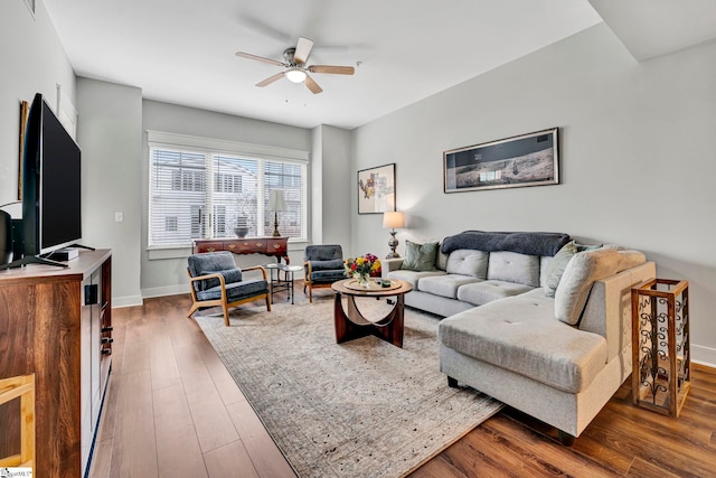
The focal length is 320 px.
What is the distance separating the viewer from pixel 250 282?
12.7 ft

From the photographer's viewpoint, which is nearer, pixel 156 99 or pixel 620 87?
pixel 620 87

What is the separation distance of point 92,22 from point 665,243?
5432 millimetres

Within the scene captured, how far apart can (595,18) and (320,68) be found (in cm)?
256

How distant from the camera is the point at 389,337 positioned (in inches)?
117

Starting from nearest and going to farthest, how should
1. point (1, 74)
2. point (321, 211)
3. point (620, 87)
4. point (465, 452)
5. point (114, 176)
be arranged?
point (465, 452), point (1, 74), point (620, 87), point (114, 176), point (321, 211)

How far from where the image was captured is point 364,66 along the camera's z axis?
3818mm

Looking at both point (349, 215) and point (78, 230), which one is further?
point (349, 215)

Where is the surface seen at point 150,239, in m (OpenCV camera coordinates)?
(-3.15, 0.00, 4.91)

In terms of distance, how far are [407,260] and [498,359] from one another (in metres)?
2.56

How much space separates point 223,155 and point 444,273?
407 cm

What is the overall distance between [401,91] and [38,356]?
4542mm

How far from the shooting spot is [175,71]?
391 cm

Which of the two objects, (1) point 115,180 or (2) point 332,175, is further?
(2) point 332,175

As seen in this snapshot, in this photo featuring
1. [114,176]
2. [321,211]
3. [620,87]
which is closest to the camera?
[620,87]

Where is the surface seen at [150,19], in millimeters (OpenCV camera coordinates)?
(-1876, -1982, 2928)

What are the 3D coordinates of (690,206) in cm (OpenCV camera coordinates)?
(267, -26, 259)

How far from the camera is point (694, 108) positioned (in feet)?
8.46

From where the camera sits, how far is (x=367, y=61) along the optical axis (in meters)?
3.69

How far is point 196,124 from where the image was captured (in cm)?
519

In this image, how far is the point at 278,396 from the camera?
212cm

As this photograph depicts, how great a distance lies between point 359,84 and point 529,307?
135 inches

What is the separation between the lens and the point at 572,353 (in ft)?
5.35
